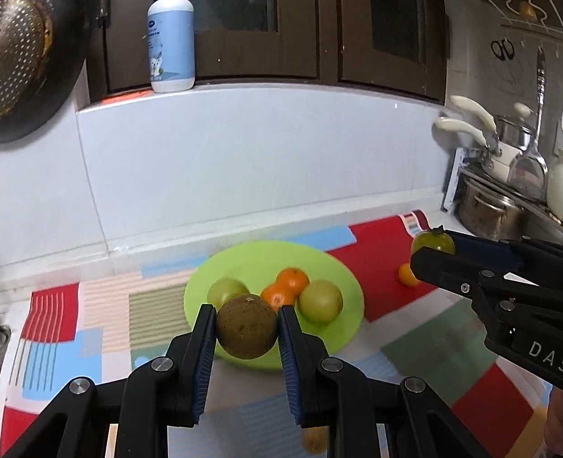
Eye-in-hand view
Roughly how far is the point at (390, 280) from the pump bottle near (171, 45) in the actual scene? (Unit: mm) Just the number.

432

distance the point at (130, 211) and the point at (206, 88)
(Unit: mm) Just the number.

194

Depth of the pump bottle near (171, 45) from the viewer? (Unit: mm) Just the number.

265

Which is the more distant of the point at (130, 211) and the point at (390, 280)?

point at (390, 280)

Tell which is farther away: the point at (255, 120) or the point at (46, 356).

point at (255, 120)

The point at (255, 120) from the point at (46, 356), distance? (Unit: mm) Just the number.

407

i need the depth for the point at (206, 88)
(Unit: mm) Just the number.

320

